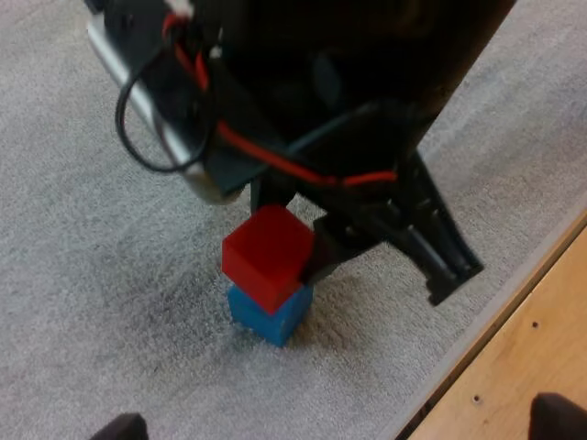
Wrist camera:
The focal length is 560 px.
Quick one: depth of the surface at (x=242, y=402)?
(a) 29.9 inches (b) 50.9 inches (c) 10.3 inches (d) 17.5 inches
c
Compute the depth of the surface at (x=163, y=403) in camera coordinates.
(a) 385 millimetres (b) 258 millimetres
b
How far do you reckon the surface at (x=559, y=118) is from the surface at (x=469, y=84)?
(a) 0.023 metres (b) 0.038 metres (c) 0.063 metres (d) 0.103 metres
c
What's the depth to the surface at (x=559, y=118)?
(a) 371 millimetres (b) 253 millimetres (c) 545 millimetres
a
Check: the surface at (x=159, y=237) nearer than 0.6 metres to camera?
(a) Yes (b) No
a
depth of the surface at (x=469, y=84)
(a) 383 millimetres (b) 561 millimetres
a
